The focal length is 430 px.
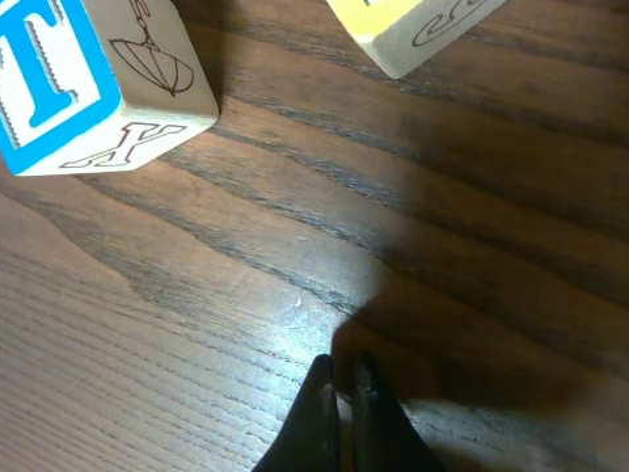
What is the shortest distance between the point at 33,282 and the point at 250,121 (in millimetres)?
84

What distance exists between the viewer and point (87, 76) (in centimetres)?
7.0

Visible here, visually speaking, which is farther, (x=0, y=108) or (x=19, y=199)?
(x=19, y=199)

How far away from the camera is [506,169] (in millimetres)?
79

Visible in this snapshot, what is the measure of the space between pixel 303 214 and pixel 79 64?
49mm

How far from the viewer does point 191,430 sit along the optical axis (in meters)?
0.116

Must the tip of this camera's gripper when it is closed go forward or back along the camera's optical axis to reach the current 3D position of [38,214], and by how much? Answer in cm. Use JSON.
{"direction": "forward", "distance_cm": 2.6}

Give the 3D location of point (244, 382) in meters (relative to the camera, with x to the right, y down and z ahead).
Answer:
(-0.017, 0.037, 0.108)

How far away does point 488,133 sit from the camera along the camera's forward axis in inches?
3.11

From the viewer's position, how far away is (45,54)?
2.84 inches

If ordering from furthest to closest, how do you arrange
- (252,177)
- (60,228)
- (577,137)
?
(60,228), (252,177), (577,137)

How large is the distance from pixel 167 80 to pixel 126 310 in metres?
0.065

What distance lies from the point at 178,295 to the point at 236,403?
1.23 inches

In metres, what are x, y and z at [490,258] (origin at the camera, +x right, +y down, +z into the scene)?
(0.035, 0.005, 0.083)

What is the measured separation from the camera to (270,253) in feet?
0.325

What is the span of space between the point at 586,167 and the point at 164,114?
7.8 centimetres

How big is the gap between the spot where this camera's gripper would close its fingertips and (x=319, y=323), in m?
0.015

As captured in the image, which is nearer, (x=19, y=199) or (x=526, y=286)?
(x=526, y=286)

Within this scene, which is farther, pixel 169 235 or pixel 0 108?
pixel 169 235

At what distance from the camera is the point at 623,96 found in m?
0.071

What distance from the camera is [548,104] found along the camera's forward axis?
2.95 inches

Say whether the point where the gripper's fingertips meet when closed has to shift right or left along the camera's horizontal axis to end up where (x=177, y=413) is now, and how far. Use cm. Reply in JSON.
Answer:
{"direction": "left", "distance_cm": 4.1}

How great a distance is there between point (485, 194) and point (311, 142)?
0.122 ft

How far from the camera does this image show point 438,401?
92 millimetres

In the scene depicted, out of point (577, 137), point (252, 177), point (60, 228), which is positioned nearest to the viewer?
point (577, 137)

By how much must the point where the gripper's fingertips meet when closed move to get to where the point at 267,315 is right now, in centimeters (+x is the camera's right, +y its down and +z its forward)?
(-1.5, -1.5, 0.7)

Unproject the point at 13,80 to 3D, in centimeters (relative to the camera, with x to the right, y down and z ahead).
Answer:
(-5.2, -2.7, 7.5)
